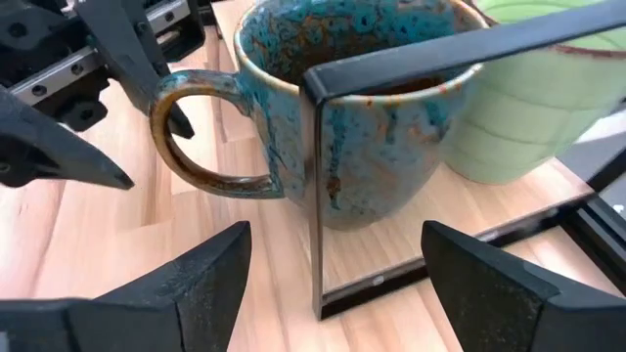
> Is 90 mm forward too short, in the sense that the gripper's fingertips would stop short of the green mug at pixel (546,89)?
no
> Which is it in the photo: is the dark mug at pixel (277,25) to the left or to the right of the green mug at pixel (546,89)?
left
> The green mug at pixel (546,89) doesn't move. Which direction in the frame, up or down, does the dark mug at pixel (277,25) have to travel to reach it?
down
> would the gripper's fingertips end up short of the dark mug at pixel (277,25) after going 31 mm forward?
yes
